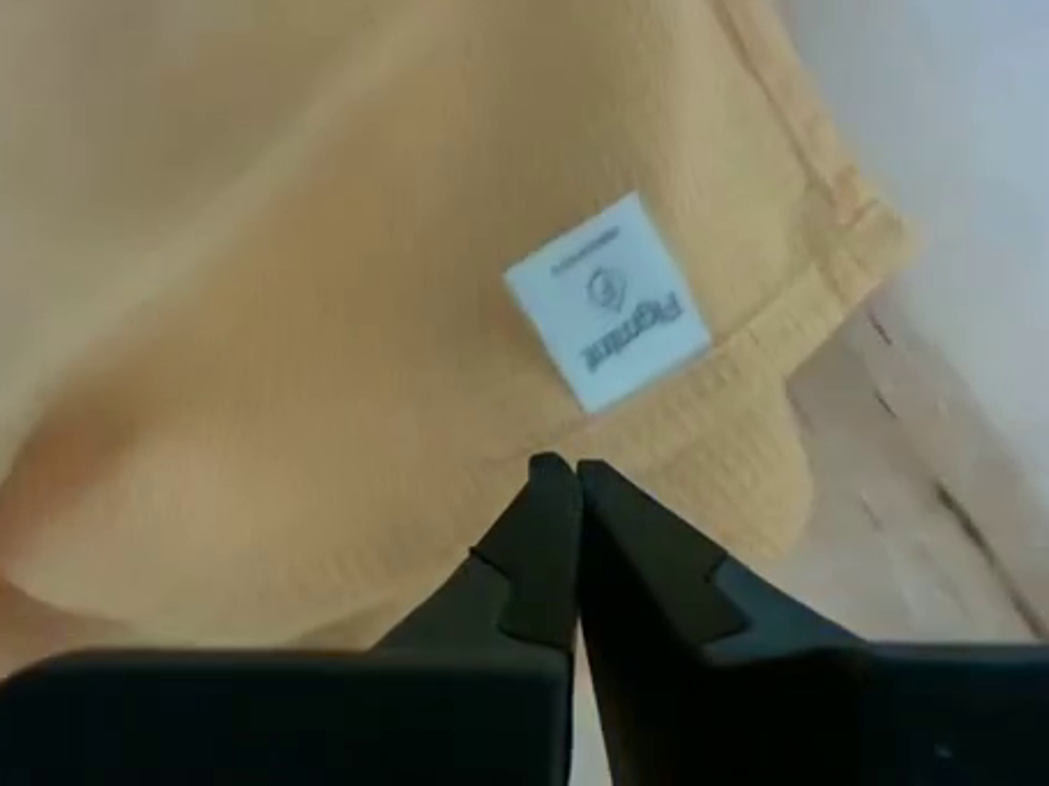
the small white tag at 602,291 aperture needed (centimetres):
3.1
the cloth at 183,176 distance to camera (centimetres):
14.8
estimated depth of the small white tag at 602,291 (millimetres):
151
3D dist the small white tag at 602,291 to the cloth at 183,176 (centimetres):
8.6
